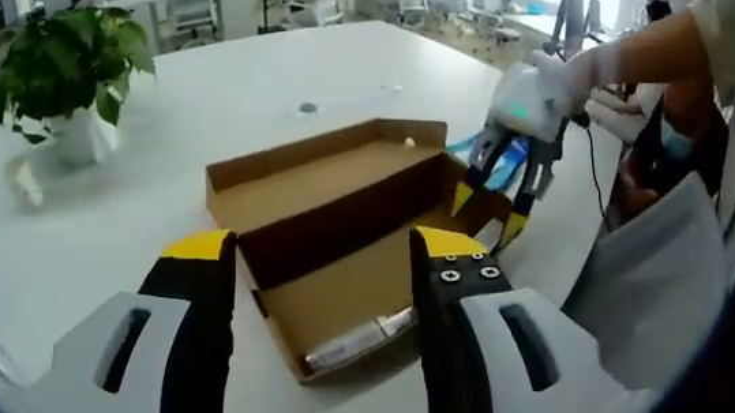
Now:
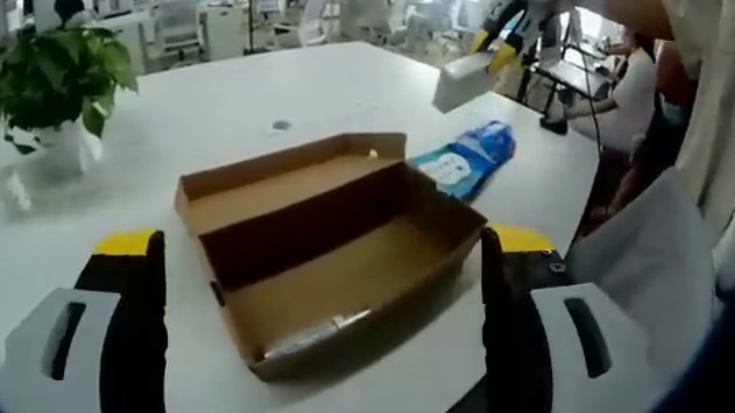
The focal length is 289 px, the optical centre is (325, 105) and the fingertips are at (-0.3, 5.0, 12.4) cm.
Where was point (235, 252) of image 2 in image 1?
[270, 248]
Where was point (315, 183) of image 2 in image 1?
[353, 174]
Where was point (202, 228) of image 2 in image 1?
[234, 221]
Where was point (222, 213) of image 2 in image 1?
[254, 205]
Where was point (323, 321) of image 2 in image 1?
[368, 324]
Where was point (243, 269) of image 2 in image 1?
[278, 267]
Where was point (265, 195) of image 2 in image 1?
[299, 186]
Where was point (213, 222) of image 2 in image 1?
[246, 216]
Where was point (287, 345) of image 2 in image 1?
[331, 351]
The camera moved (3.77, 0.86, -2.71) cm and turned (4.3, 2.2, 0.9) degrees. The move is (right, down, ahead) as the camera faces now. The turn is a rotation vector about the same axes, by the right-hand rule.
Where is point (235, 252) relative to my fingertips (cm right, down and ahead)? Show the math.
In image 1: (270, 248)
Lens distortion: too large to triangulate
Estimated depth ≈ 28.3 cm
Right of the camera ≈ -10.2 cm
Down from the camera ≈ 16.6 cm
Offset = (right, down, depth) - fingertips = (-10.2, 16.6, 28.3) - (-0.3, 5.0, 12.4) = (-9.9, 11.6, 15.9) cm
Between the fingers? no
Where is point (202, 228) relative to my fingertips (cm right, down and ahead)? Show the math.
In image 1: (234, 221)
Lens distortion: too large to triangulate
Estimated depth ≈ 27.0 cm
Right of the camera ≈ -13.3 cm
Down from the camera ≈ 13.2 cm
Offset = (right, down, depth) - fingertips = (-13.3, 13.2, 27.0) - (-0.3, 5.0, 12.4) = (-13.0, 8.2, 14.6) cm
Between the fingers? no
